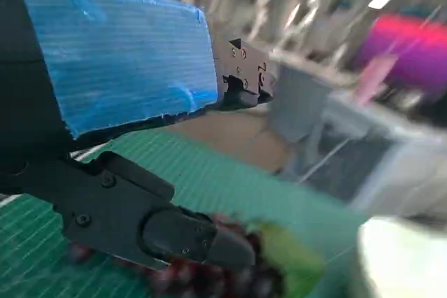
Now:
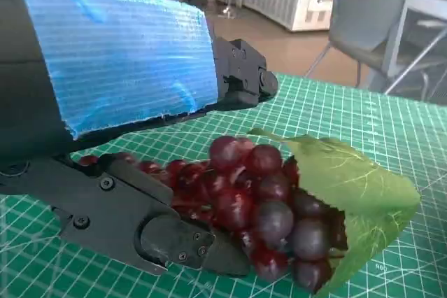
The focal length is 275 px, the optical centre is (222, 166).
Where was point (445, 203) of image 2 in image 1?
[340, 272]
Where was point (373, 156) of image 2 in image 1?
[298, 233]
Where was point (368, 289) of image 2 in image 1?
out of view
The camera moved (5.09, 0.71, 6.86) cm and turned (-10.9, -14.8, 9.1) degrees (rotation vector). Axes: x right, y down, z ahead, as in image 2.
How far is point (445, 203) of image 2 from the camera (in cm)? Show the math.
In image 1: (340, 272)
Lens distortion: small
Corrected for the turn = (340, 272) rotated by (10.9, 14.8, -9.1) degrees = (441, 200)
Shift in x = 441 - 445 = -4 px, too small to triangulate
Depth by eye ≈ 20.5 cm
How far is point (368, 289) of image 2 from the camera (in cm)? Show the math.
In image 1: out of view, so can't triangulate
Depth by eye ≈ 15.2 cm
